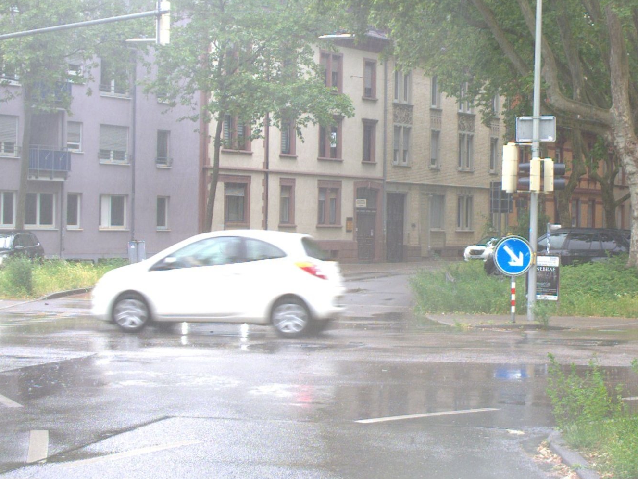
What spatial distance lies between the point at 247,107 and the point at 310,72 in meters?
3.63

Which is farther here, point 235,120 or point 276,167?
point 276,167

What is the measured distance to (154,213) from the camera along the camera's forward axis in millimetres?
69292

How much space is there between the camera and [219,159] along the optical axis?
240 ft

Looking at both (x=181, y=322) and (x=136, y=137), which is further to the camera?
(x=136, y=137)

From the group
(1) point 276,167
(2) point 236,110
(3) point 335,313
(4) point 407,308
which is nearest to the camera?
(3) point 335,313

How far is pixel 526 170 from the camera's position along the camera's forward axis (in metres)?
29.8

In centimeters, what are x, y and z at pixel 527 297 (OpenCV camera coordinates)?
(350, 96, 2763)

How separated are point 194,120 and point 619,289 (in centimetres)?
4008

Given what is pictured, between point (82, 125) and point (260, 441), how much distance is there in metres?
55.2

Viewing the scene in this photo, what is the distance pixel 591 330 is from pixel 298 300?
6922 millimetres

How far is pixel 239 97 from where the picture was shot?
66.9 meters

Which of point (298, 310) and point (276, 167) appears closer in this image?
point (298, 310)

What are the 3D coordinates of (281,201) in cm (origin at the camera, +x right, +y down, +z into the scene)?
(-174, -177, 7767)

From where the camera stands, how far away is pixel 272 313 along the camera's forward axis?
22739mm

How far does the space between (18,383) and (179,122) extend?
136 ft

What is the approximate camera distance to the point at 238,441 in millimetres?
11247

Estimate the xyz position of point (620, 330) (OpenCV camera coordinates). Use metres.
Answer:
(5.01, 1.50, 27.37)

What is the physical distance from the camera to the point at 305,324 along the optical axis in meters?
22.7

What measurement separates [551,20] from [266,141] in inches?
1538

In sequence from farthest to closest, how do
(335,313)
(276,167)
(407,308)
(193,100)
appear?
(276,167) → (193,100) → (407,308) → (335,313)

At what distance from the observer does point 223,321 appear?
75.3ft

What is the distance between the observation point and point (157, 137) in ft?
228
